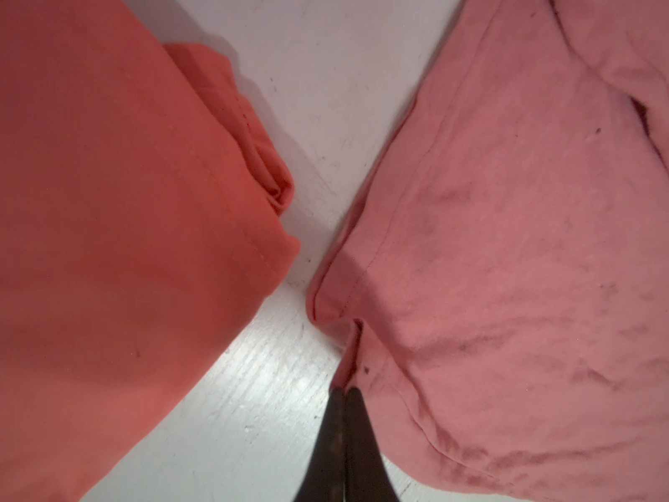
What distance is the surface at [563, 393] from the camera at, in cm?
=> approx. 18.1 cm
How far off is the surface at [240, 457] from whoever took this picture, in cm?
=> approx. 13.5 cm
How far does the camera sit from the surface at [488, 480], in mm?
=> approx. 180 mm
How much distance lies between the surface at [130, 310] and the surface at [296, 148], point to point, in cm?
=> approx. 7.5 cm
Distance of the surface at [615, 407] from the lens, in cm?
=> approx. 20.4 cm
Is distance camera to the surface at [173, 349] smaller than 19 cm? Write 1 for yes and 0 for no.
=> 1
